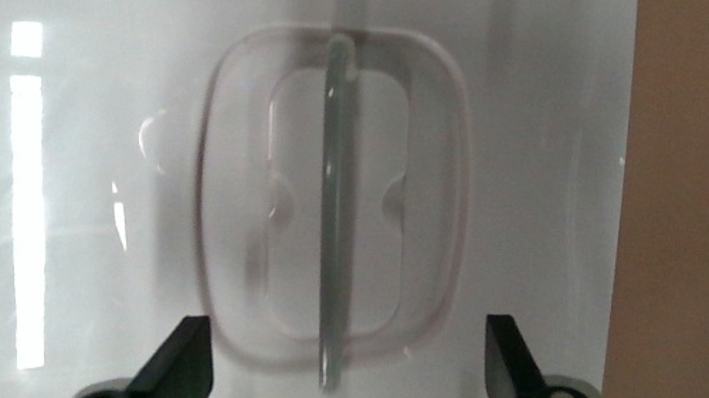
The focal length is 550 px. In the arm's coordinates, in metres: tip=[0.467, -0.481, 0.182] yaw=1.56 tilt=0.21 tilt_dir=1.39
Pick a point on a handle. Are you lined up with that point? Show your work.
Handle: at (333, 223)
Going straight down, the gripper lands at: (324, 254)
Offset right in the image ≈ 0.005 m
Offset up in the image ≈ 0.014 m
Image right, in the arm's axes = (cos(yaw), sin(yaw)) = (cos(1.56), sin(1.56)) = (0.011, 1.000)
Image up, in the arm's axes = (-sin(yaw), cos(yaw)) = (-1.000, 0.011)
Move = offset right * image right + offset up * image up = 0.005 * (0.011, 1.000) + 0.014 * (-1.000, 0.011) = (-0.014, 0.005) m
New position = tip + move = (0.467, -0.481) + (-0.014, 0.005) = (0.453, -0.476) m
Length of the move = sqrt((-0.014)^2 + 0.005^2) = 0.015 m
Lined up (within 0.02 m)? 0.015 < 0.02, so yes
